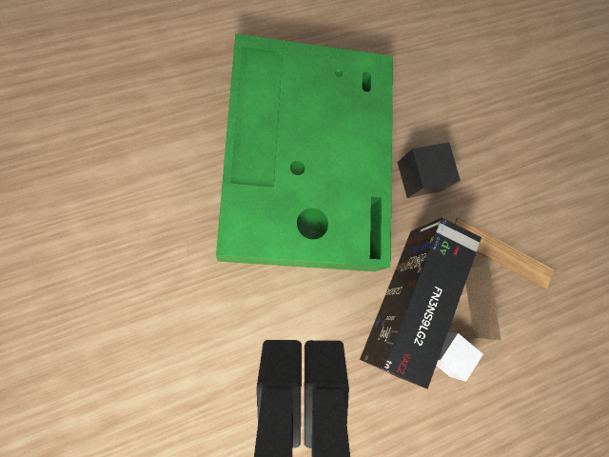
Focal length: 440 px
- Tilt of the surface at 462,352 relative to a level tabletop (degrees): 0°
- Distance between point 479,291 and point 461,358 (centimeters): 7 cm
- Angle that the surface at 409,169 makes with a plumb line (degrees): 0°
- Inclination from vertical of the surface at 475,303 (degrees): 0°
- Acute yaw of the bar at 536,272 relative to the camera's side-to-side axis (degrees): 27°
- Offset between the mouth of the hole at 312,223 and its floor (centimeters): 3 cm
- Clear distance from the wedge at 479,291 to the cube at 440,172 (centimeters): 9 cm
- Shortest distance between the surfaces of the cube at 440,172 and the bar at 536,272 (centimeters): 3 cm
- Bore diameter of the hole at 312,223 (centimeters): 3 cm
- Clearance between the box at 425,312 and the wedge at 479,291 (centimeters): 3 cm
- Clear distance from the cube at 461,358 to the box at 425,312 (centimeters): 2 cm
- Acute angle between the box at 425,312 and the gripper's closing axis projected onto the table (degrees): 66°
